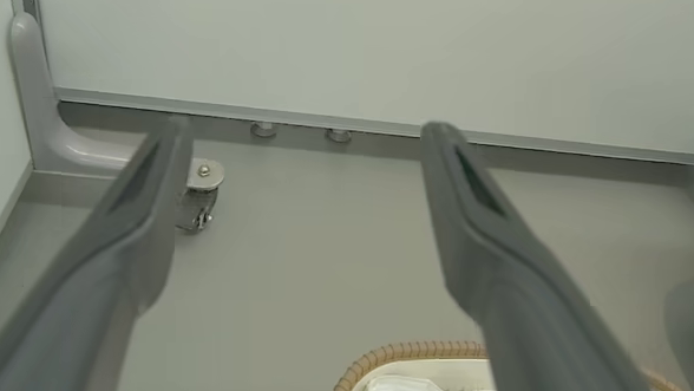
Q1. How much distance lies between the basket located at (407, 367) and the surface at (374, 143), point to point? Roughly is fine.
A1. 45 centimetres.

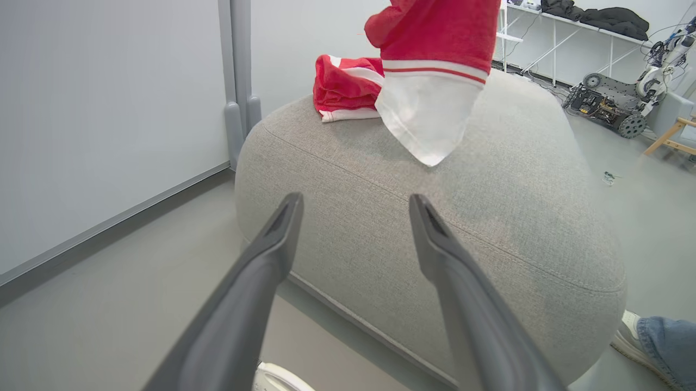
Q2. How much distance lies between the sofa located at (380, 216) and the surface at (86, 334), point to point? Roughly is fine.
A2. 52 centimetres.

